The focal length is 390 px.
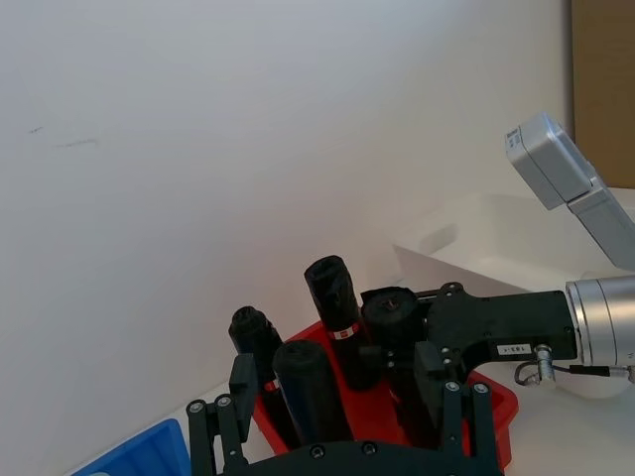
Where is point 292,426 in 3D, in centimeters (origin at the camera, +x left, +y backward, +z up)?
(2.7, -39.1, -19.5)

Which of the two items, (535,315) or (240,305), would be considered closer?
(535,315)

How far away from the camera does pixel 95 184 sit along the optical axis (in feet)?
1.403

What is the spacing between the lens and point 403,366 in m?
0.286

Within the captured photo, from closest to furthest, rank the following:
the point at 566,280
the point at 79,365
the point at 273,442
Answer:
the point at 273,442 < the point at 79,365 < the point at 566,280

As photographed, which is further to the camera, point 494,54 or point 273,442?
point 494,54

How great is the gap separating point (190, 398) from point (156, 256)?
20.4 centimetres

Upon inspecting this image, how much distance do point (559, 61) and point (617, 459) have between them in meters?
0.717

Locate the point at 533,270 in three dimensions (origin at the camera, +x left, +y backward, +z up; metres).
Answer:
(-0.310, -0.563, -0.055)

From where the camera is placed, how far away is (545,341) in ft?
0.833

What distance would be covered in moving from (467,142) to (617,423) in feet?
1.550

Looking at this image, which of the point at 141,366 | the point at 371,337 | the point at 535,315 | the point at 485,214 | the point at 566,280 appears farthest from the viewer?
the point at 485,214

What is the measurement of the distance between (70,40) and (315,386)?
1.357 ft

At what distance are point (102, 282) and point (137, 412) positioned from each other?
0.583ft

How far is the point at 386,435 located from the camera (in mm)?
392

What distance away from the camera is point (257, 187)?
1.697 ft

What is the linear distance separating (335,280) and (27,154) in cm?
33.9

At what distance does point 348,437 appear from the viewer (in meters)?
0.307

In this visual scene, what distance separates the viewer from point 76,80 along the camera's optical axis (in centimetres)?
40.4

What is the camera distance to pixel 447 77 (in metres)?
0.635

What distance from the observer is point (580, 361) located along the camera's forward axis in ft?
0.831

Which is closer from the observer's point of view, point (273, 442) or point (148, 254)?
point (273, 442)

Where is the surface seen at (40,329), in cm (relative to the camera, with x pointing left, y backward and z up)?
(30.5, -42.4, -10.7)
